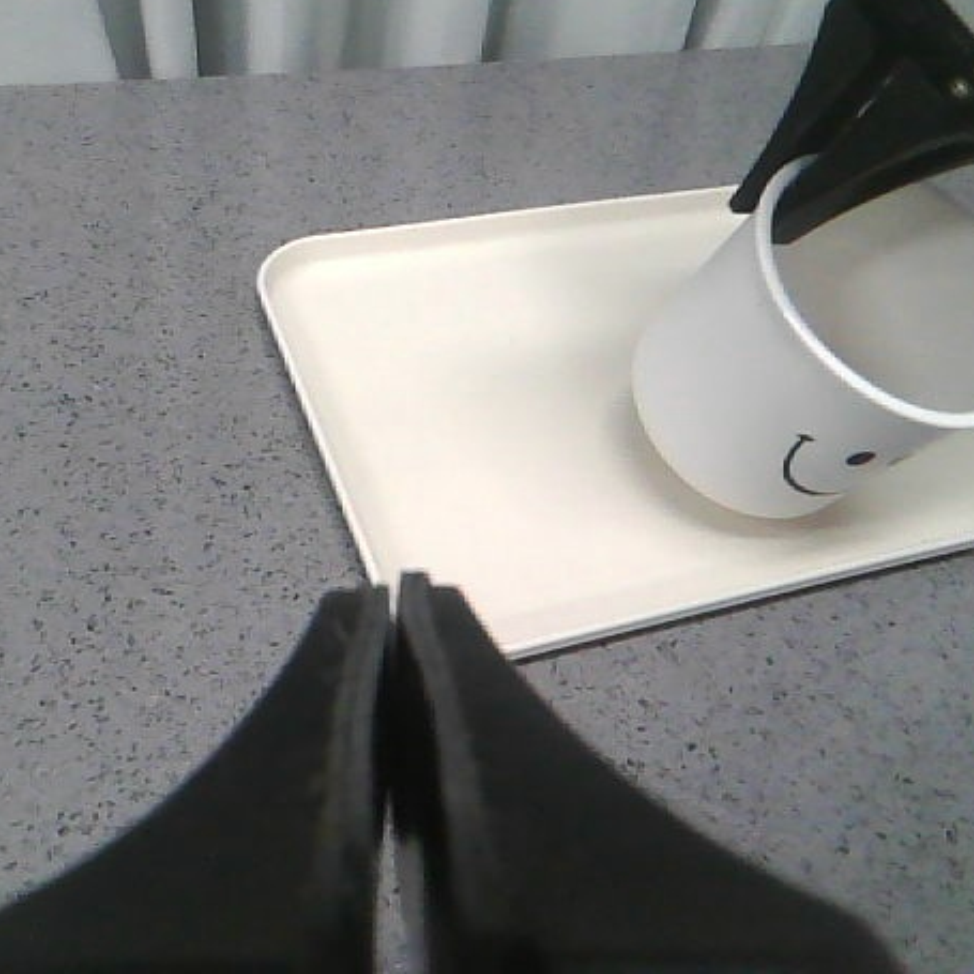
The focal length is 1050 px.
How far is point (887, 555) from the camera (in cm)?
35.1
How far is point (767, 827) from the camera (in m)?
0.292
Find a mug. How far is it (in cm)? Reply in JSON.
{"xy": [814, 358], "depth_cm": 28.5}
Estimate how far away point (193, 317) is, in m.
0.428
